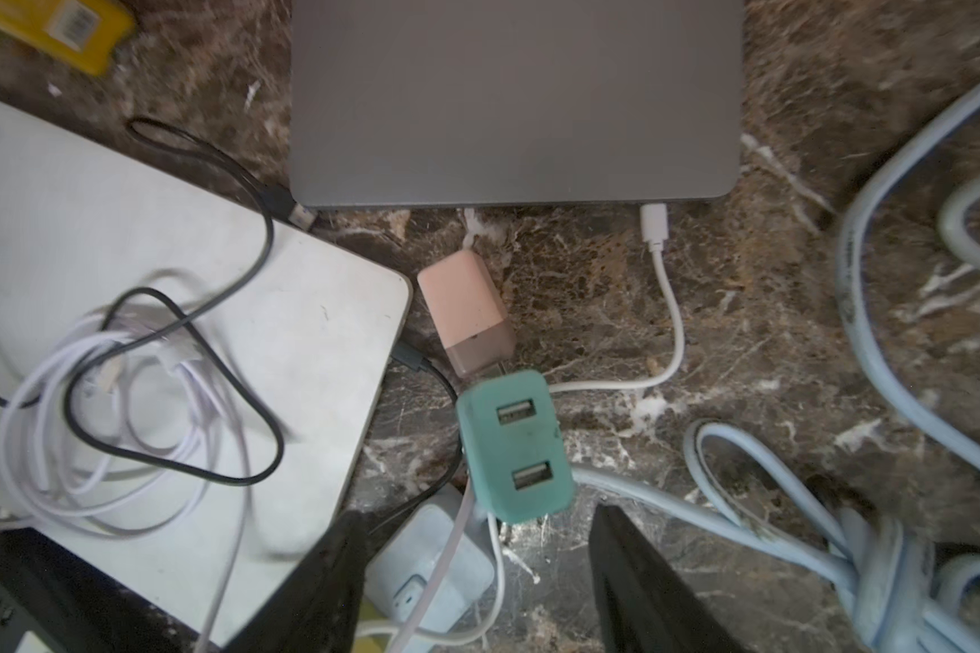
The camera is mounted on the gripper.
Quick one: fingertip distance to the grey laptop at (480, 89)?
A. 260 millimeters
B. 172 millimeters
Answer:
B
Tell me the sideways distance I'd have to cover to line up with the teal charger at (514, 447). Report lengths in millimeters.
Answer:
right by 12 millimeters
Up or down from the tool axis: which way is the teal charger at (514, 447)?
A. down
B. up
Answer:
A
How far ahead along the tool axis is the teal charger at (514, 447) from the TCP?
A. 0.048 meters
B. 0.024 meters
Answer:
A
